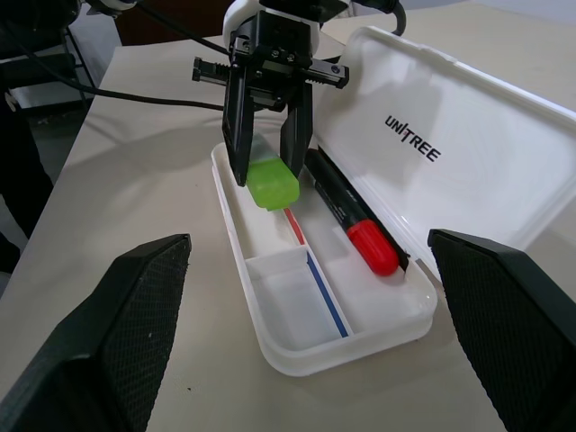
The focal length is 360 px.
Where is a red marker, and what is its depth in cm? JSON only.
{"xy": [379, 254], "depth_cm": 19.5}
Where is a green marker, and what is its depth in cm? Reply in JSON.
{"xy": [273, 184], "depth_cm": 21.6}
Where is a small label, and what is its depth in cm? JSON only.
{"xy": [409, 137], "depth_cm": 21.3}
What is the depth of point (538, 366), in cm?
6.1
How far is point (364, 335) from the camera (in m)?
0.155
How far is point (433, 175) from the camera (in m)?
0.193
